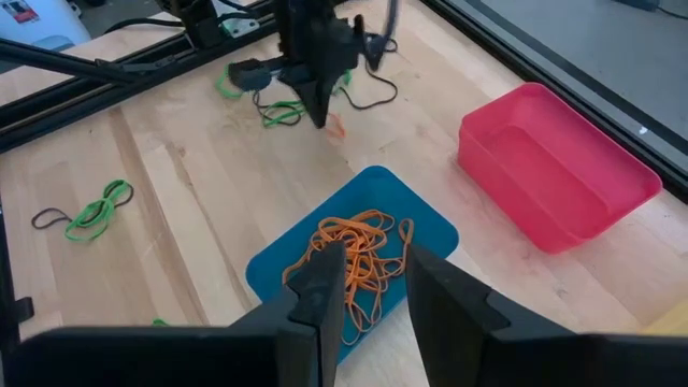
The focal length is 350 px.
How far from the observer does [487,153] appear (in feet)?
1.257

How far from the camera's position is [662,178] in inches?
16.50

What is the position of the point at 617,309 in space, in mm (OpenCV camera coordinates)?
(282, 119, 359)

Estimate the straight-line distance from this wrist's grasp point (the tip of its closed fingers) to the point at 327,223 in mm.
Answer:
281

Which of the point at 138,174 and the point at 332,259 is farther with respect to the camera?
the point at 138,174

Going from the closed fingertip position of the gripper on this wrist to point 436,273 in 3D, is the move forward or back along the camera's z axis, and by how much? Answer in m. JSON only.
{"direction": "back", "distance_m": 0.027}

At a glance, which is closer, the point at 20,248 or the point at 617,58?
the point at 20,248

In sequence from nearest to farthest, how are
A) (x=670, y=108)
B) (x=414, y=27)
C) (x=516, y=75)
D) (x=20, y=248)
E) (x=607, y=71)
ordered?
(x=20, y=248), (x=516, y=75), (x=414, y=27), (x=670, y=108), (x=607, y=71)

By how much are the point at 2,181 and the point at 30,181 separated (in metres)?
0.040

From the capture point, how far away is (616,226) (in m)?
0.403

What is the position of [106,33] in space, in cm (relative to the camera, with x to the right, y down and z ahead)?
(-43.8, -29.5, 63.4)

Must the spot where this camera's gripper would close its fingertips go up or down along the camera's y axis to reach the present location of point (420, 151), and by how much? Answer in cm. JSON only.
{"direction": "up", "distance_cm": 7.7}

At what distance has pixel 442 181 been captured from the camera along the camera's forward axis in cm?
44.5

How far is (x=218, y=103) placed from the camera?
1.749ft

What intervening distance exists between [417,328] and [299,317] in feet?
0.142

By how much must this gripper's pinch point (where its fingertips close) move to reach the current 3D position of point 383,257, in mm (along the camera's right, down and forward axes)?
(32, 52, 286)

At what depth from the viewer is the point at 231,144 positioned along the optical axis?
493mm

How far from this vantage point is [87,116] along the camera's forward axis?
1.758 ft

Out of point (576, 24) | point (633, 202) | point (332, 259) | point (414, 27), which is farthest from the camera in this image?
point (576, 24)

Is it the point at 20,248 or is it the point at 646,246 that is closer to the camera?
the point at 646,246

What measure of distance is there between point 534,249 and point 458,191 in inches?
4.24

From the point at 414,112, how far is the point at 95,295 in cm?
46.5

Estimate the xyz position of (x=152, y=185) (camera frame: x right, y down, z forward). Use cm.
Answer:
(-26.0, -1.2, 46.6)

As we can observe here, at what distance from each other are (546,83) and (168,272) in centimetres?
56.2

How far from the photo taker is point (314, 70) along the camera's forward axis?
380mm

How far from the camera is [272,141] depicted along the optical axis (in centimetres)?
49.1

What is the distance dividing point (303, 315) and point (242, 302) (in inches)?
13.87
